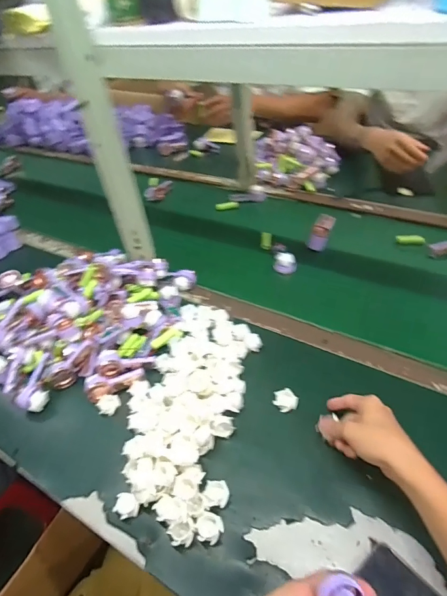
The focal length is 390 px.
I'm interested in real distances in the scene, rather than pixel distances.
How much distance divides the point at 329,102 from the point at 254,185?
572 mm

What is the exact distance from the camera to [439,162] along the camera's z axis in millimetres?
1238

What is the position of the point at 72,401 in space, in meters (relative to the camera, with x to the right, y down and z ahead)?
(-0.268, 0.183, 0.690)

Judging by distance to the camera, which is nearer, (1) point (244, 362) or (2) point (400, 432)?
(2) point (400, 432)

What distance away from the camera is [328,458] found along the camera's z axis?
20.90 inches

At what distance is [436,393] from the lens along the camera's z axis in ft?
1.916

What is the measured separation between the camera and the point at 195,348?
66.7 centimetres

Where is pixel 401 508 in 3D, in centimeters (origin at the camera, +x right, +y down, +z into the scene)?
(21.6, 25.5, 47.2)

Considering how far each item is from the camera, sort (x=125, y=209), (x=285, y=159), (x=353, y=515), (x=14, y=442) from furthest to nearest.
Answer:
(x=285, y=159) → (x=125, y=209) → (x=14, y=442) → (x=353, y=515)

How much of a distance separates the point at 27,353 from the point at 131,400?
0.716ft

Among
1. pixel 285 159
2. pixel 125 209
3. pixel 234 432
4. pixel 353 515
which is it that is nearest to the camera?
pixel 353 515

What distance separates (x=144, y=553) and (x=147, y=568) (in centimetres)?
1.6

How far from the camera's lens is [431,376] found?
1.983ft

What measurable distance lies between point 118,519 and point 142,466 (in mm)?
68

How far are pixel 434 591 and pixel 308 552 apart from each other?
132 millimetres

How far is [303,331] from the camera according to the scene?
693mm

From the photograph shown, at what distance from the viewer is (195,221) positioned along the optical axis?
3.824ft

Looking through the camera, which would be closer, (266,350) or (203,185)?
(266,350)

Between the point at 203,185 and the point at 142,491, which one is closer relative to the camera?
the point at 142,491

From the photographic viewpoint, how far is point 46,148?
153.7cm

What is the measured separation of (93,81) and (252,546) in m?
0.685

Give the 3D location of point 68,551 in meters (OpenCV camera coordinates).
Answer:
(-0.359, 0.587, 0.901)

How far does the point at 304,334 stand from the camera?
0.686m
